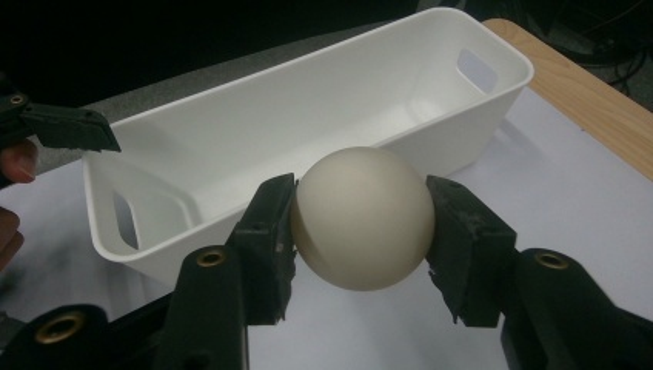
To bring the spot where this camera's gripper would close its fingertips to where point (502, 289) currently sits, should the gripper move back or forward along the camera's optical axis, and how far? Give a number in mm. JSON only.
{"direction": "back", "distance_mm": 38}

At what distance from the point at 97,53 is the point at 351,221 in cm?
123.2

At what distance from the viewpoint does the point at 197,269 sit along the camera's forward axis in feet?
0.221

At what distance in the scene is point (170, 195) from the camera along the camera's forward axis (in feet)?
0.874

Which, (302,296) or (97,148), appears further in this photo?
(302,296)

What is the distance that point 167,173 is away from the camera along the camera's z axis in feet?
0.830

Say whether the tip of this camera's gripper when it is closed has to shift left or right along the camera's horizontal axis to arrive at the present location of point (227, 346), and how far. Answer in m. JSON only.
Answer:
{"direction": "left", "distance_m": 0.023}

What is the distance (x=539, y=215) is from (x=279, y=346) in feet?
0.721

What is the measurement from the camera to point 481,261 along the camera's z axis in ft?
0.237

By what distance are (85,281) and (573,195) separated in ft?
1.285

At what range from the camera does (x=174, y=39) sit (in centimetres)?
106.6

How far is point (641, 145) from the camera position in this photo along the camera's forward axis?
1.044ft

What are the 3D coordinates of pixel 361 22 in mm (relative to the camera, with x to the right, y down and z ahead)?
(132, -609, 1253)

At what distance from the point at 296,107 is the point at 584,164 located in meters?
0.251

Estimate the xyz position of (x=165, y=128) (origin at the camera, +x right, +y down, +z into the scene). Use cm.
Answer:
(-10.7, -3.7, 22.4)

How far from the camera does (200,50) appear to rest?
1.125 meters

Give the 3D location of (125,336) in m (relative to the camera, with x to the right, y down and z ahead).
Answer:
(-0.038, 0.029, 0.063)

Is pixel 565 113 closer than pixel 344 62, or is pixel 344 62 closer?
pixel 344 62

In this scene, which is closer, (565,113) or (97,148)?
(97,148)

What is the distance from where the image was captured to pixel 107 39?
99.0 centimetres

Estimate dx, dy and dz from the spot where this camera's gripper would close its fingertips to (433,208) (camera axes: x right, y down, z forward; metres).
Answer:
(0.021, 0.000, -0.021)

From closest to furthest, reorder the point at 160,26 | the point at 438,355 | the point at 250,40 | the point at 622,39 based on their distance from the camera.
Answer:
the point at 438,355 < the point at 160,26 < the point at 250,40 < the point at 622,39

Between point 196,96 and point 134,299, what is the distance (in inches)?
6.08

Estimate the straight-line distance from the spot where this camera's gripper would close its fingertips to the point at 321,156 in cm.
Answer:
19.5

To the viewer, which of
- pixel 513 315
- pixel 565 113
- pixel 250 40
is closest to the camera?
pixel 513 315

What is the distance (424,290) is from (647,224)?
18.2cm

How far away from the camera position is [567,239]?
0.250m
